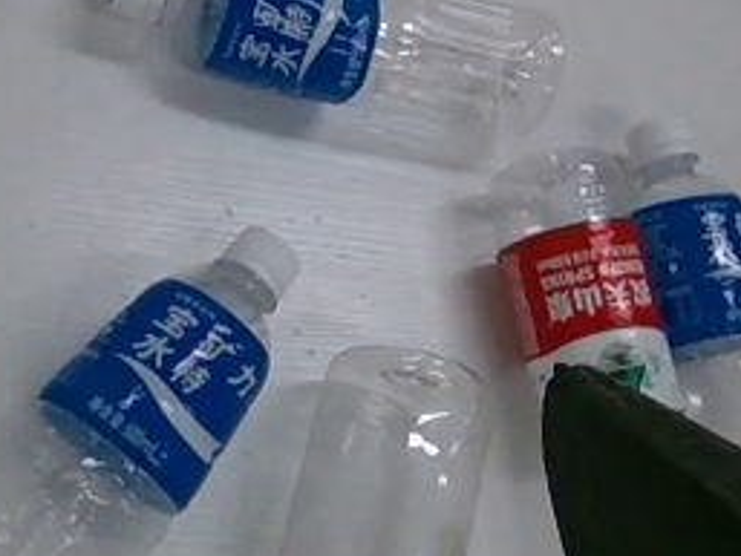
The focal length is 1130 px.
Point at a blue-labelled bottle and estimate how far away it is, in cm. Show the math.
Pixel: (131, 427)
Endpoints: (41, 395), (179, 509)
Size in pixels = sqrt((179 - 41)^2 + (509 - 395)^2) = 179 px
Real size: about 6.8 cm
Distance = focal length * real size / size in pixels = 1130 * 6.8 / 179 = 42.9 cm
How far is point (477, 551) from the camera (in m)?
0.505
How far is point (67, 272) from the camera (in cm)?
48.0
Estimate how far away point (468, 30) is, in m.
0.523
